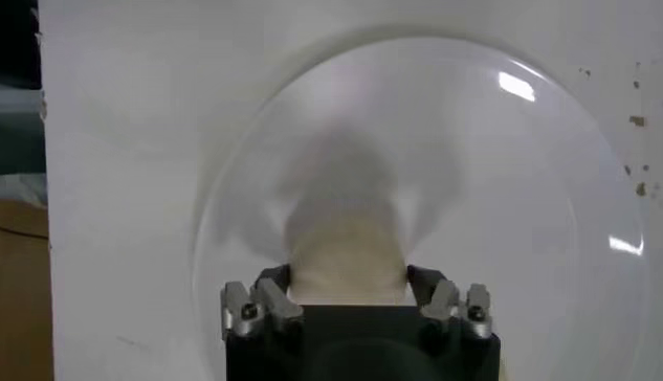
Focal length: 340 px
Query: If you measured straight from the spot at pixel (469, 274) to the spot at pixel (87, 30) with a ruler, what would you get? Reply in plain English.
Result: Around 32.0 centimetres.
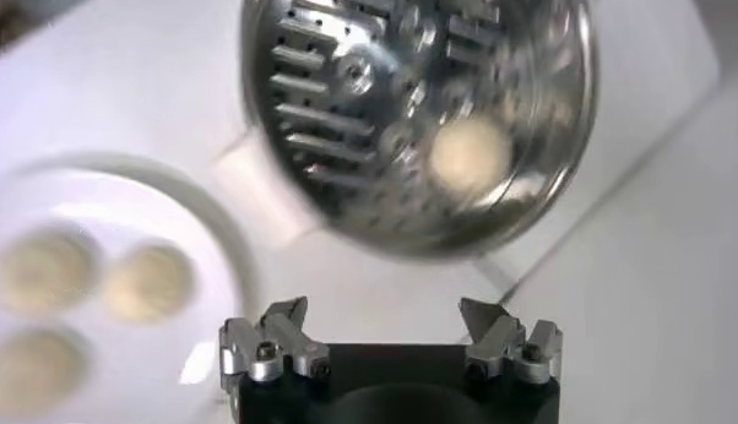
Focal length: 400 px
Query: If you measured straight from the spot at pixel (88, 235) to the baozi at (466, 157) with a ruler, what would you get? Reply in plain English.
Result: Around 39.7 centimetres.
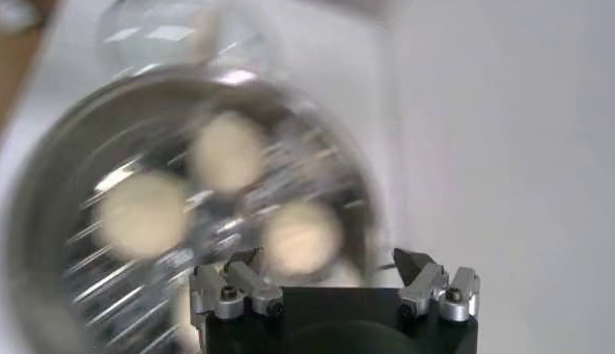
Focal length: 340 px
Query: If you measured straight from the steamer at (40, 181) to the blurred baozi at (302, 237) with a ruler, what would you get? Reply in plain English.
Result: Around 21.6 centimetres.
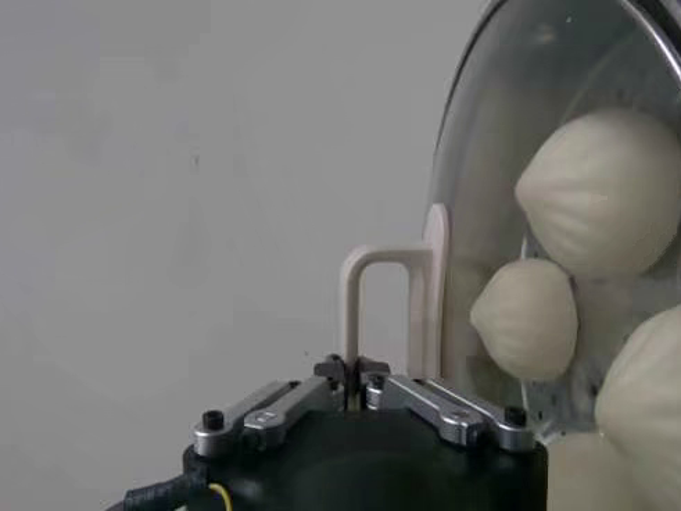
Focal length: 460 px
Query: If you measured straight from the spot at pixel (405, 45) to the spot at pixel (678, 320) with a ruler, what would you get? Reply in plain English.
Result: Around 46.7 centimetres.
